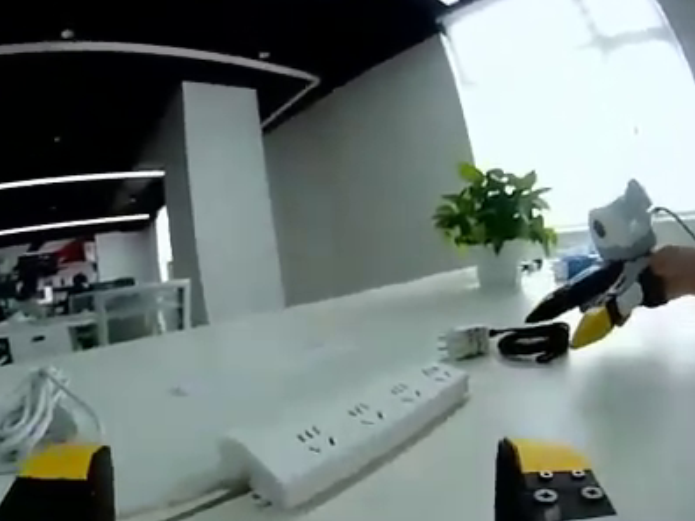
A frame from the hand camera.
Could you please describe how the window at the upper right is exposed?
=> The window is very bright and overexposed, so almost nothing can be seen through it.
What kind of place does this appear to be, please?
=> An indoor office or lab-like room
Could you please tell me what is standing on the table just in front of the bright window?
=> It is a leafy green plant in a white pot.
depth from camera for point 286,342
=> 0.63 meters
